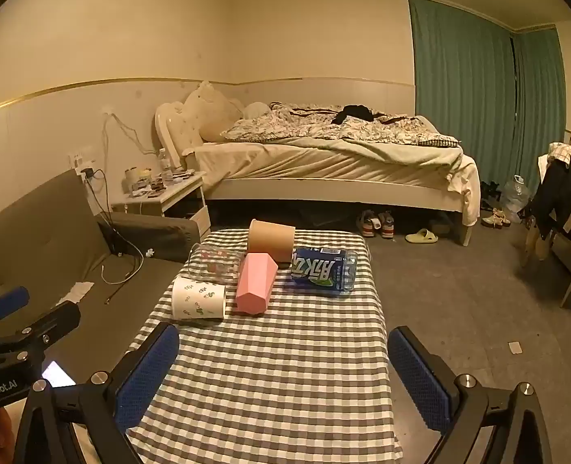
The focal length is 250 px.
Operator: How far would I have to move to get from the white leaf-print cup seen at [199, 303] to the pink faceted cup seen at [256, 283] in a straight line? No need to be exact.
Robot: 10 centimeters.
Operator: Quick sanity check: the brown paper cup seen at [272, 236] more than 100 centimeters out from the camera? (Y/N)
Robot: N.
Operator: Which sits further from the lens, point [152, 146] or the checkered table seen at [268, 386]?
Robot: Point [152, 146].
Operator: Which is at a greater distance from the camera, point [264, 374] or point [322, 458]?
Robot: Point [264, 374].
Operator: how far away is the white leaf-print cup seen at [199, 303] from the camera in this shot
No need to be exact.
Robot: 35 centimeters.
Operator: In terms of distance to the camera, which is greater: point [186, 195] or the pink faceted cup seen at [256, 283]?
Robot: Point [186, 195].
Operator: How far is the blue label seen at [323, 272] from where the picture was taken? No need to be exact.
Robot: 41 centimeters.
